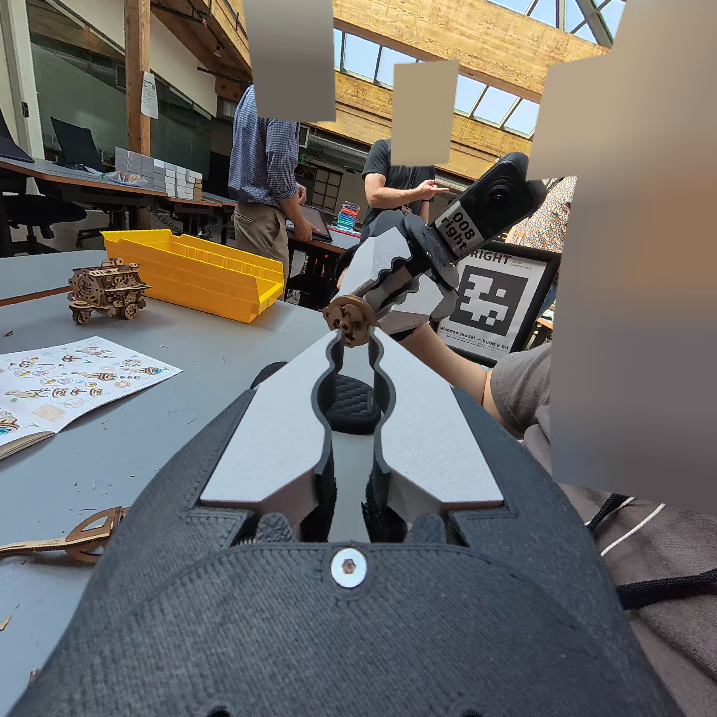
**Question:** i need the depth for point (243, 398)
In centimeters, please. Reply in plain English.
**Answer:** Its depth is about 9 cm.

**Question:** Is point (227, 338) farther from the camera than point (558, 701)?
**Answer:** yes

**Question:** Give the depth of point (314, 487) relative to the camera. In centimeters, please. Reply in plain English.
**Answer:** Approximately 7 cm.

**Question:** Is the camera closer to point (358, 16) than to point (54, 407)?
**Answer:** no

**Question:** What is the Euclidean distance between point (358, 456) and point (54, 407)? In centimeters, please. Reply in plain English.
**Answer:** Somewhere around 31 cm.

